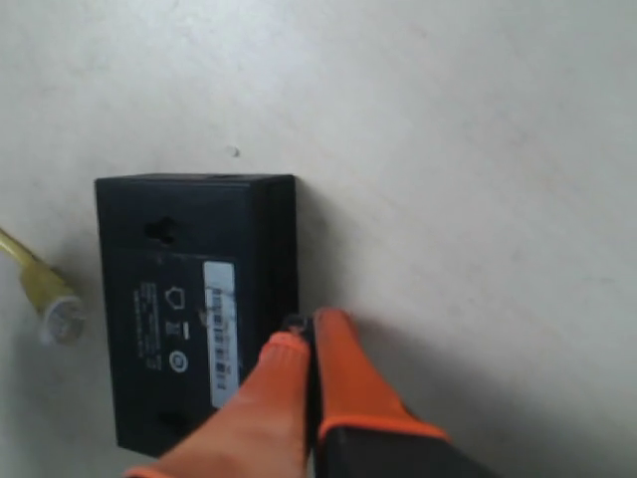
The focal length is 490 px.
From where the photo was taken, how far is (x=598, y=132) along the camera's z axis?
101mm

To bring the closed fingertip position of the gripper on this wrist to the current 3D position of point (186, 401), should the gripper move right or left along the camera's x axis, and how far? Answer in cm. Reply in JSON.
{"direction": "left", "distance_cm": 3.3}

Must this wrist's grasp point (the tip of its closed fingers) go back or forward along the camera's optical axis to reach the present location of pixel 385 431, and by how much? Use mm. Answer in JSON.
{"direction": "back", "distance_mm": 50}

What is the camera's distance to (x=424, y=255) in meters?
0.12

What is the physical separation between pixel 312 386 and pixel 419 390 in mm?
39

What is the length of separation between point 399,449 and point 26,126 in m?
0.17

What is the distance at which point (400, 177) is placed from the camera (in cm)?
12.1

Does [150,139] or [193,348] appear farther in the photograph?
[150,139]

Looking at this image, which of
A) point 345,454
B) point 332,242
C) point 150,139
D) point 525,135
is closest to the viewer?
point 345,454

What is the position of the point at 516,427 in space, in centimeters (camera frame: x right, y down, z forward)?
(4.7, 5.0, 11.8)

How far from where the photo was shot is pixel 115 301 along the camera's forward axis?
132 millimetres

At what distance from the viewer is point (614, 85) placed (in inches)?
3.89

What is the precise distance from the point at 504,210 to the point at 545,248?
0.039 ft

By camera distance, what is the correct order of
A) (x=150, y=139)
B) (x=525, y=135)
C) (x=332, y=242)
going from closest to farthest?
(x=525, y=135) → (x=332, y=242) → (x=150, y=139)

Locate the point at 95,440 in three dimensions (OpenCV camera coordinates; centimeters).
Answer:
(-8.5, 8.6, 19.0)

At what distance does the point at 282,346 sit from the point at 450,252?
0.156 ft

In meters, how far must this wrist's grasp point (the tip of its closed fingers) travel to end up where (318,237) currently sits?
0.03

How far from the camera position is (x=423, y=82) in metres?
0.12

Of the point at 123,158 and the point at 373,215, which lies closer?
the point at 373,215

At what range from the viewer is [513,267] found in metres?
0.11

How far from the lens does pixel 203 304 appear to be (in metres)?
0.12

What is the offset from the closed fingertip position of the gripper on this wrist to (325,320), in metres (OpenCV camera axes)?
(0.003, -0.009, -0.009)

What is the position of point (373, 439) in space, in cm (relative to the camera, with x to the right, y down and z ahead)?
(0.8, 3.1, 6.8)

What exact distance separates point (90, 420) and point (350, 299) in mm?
125

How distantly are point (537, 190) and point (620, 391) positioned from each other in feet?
0.15

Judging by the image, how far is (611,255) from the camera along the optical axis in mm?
104
